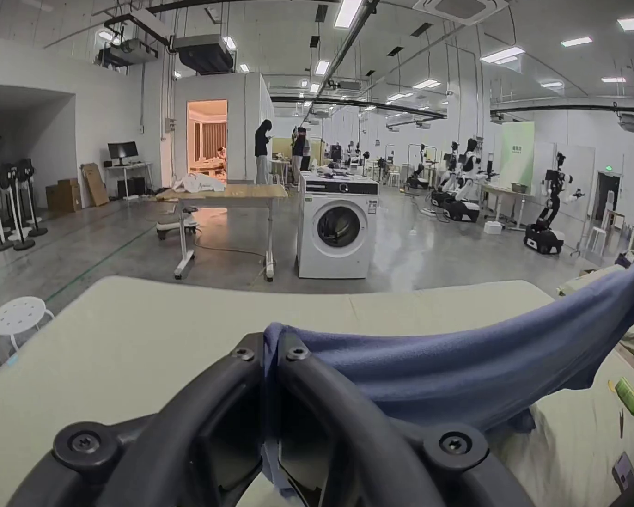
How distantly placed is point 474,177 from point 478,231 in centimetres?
108.1

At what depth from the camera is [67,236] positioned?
7.850ft

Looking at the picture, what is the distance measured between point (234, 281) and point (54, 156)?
497.2 cm

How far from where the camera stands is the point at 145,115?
4783 mm

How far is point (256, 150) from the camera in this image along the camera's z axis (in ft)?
16.759

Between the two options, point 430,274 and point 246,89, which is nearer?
point 430,274

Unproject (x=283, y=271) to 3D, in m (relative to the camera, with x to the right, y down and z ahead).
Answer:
(-0.298, 0.164, 2.344)

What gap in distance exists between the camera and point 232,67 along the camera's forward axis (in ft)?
17.445

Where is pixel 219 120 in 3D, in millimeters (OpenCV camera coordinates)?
(-2563, -3577, 6083)

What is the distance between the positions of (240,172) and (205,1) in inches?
171.26

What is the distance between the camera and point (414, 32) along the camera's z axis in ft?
19.705

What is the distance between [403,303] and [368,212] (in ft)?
4.117

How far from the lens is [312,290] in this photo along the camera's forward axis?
2.081 metres

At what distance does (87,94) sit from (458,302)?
6294 millimetres

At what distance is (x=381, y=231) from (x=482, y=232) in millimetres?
2027

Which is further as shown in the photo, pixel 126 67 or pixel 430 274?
pixel 126 67

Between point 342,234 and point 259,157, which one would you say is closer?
point 342,234

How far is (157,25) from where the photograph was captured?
266.1 centimetres

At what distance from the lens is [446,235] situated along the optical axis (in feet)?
12.468

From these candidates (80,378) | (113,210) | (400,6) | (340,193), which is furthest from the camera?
(400,6)

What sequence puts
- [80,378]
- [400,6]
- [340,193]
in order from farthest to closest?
[400,6] > [340,193] > [80,378]

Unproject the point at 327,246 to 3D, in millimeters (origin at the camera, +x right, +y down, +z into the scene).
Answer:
(91, -56, 2176)

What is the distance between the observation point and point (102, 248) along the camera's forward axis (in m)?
2.250
